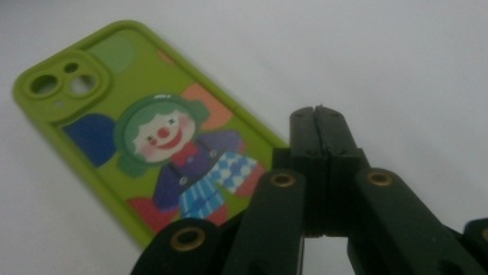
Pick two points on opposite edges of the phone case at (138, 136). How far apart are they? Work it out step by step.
Physical size ≈ 7.5 cm
Edges: (86, 183), (206, 76)
Apparent size = √((206 - 86)² + (183 - 76)²) = 161 px
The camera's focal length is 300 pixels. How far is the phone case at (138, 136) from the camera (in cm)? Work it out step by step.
Depth = focal length × physical size / apparent size = 300 × 7.5 / 161 = 14.0 cm
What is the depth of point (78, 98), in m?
0.148
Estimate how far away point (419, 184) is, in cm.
15.6
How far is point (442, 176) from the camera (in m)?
0.159
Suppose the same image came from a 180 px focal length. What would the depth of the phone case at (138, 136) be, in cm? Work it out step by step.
Depth = focal length × physical size / apparent size = 180 × 7.5 / 161 = 8.4 cm
